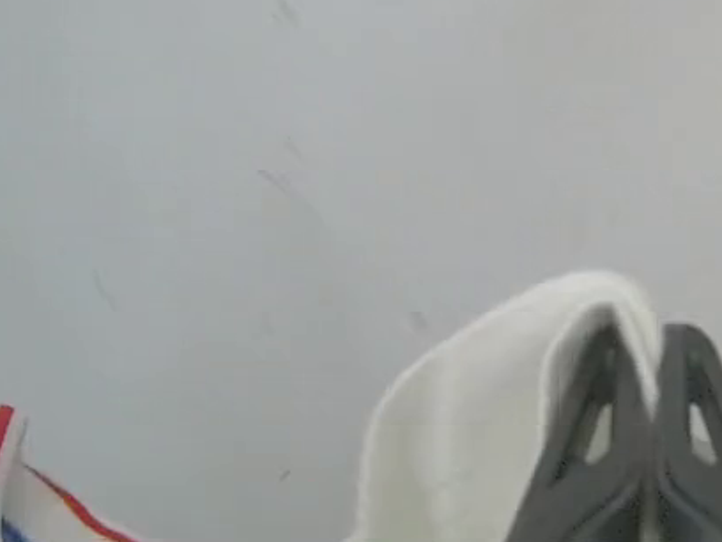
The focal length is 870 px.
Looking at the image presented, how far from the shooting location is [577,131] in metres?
0.42

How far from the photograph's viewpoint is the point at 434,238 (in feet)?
1.58

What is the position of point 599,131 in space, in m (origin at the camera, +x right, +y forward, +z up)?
(0.112, 0.419, 0.068)

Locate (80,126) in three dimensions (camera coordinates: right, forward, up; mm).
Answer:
(-147, 549, 80)

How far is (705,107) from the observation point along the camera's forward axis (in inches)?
15.42

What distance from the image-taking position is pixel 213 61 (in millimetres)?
497

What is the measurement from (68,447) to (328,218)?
266 mm

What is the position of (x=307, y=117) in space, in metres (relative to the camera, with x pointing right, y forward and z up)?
(-0.027, 0.486, 0.080)

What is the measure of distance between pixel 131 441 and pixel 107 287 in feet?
0.35

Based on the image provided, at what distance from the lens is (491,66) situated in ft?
1.42

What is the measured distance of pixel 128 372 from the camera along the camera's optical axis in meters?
0.61

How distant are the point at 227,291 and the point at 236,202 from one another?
56mm

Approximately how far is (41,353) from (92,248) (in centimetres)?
9.1

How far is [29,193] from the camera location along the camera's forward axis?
584 millimetres

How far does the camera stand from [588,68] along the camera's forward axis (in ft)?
1.35

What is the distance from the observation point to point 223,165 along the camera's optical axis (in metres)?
0.52
